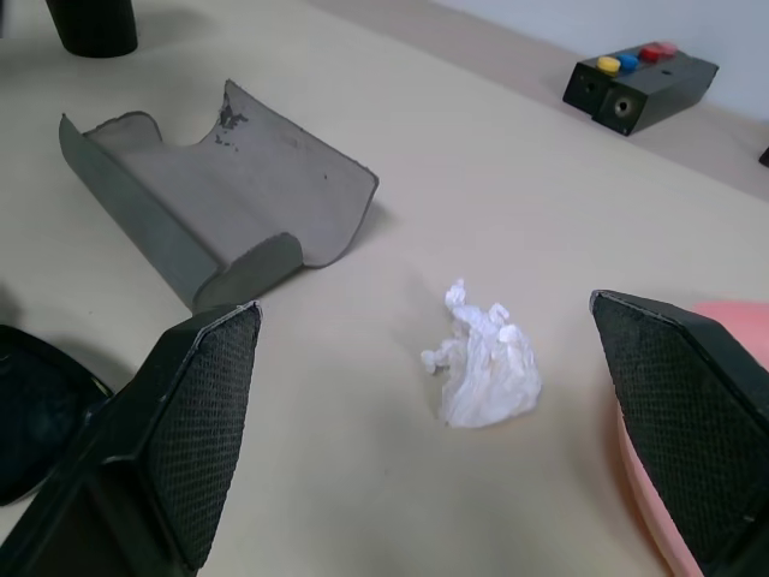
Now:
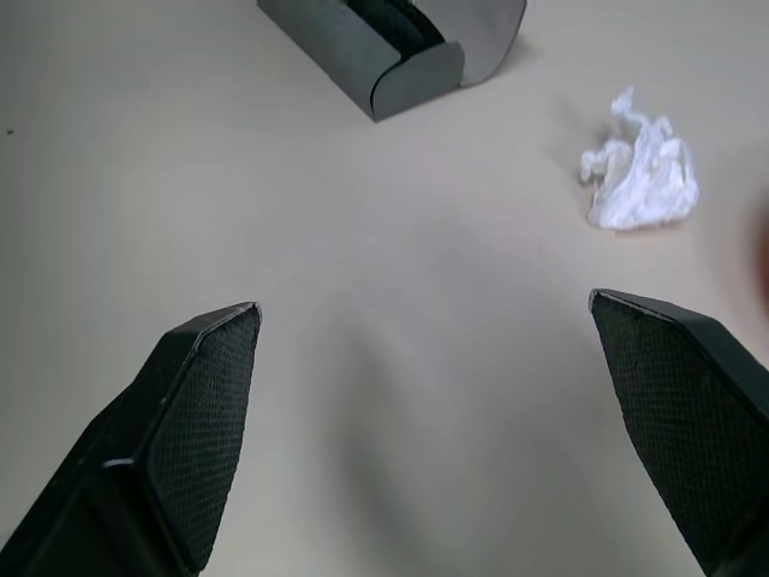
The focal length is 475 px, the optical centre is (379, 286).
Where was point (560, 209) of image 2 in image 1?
[408, 410]
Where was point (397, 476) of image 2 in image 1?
out of view
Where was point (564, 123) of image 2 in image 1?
[410, 300]
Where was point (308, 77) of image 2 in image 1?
[134, 279]
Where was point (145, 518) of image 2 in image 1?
on the gripper
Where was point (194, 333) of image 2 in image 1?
on the gripper
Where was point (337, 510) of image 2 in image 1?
out of view
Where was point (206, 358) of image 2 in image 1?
on the gripper
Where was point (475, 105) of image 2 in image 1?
[318, 290]
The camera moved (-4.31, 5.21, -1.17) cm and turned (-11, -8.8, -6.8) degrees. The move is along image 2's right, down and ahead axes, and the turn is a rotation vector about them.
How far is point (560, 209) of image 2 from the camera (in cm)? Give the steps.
Match in image 1: (408, 410)
Lens distortion: small
With the camera's turn undone = (408, 410) rotated by (11, 8.8, 6.8) degrees = (471, 324)
Shift in y = 324 − 209 = 115 px
Pixels from centre = 324 − 286 = 38 px
Depth = (focal length × move down − pixels from centre × move ahead) / shift = (475 × 5.21 − 38 × (-1.17)) / 115 = (2474.75 − (-44.46)) / 115 = 2519.21 / 115 = 21.9 cm
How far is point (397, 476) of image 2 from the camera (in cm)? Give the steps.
Match in image 1: out of view, so can't triangulate
Estimated depth ≈ 14.3 cm
